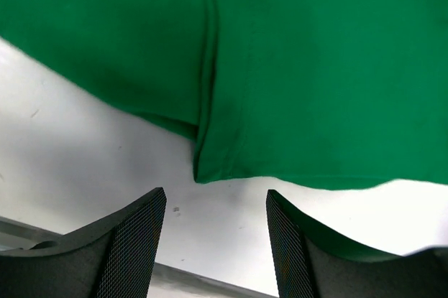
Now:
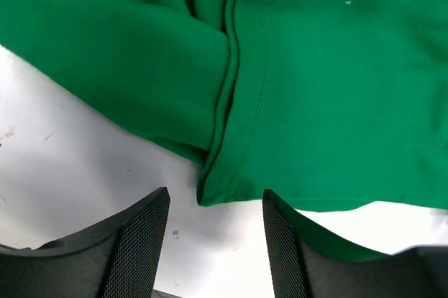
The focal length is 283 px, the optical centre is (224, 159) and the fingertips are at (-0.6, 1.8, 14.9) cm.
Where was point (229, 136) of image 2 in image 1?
[216, 109]
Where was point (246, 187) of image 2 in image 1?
[244, 163]
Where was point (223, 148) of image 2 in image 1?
[212, 123]
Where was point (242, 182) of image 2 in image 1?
[240, 159]
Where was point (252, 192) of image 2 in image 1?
[252, 169]
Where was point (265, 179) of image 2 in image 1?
[265, 156]
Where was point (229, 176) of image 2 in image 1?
[224, 152]
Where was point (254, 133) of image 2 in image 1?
[245, 106]
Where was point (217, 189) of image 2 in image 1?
[213, 166]
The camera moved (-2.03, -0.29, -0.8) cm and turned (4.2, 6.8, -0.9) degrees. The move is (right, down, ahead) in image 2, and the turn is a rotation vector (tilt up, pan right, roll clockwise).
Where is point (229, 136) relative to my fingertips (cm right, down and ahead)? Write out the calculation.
Match in image 1: (216, 109)
Lens distortion: small
Corrected for the turn = (216, 109) rotated by (-4.2, -6.8, 0.9) degrees = (183, 129)
Parallax in x = 183 - 229 = -46 px
Pixels from centre = 183 - 224 = -41 px
Depth = (focal length · move right - pixels from centre · move ahead) / parallax = (283 · (-2.03) - (-41) · (-0.8)) / (-46) = (-574.49 - 32.8) / (-46) = -607.29 / (-46) = 13.2 cm
Right of the camera = (x - centre x) · depth / focal length = (229 - 224) · 13.2 / 283 = 0.2 cm
Down from the camera = (y - centre y) · depth / focal length = (136 - 159) · 13.2 / 283 = -1.1 cm
From the fingertips = (right, down, depth) - fingertips = (0.2, -1.1, 13.2) - (-0.6, 1.8, 14.9) = (0.8, -2.9, -1.7) cm
Between the fingers? no
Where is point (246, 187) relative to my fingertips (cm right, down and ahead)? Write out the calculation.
Match in image 1: (244, 163)
Lens distortion: small
Corrected for the turn = (244, 163) rotated by (-4.2, -6.8, 0.9) degrees = (210, 184)
Parallax in x = 210 - 246 = -36 px
Pixels from centre = 210 - 224 = -14 px
Depth = (focal length · move right - pixels from centre · move ahead) / parallax = (283 · (-2.03) - (-14) · (-0.8)) / (-36) = (-574.49 - 11.2) / (-36) = -585.69 / (-36) = 16.3 cm
Right of the camera = (x - centre x) · depth / focal length = (246 - 224) · 16.3 / 283 = 1.3 cm
Down from the camera = (y - centre y) · depth / focal length = (187 - 159) · 16.3 / 283 = 1.6 cm
From the fingertips = (right, down, depth) - fingertips = (1.3, 1.6, 16.3) - (-0.6, 1.8, 14.9) = (1.9, -0.2, 1.4) cm
Between the fingers? maybe
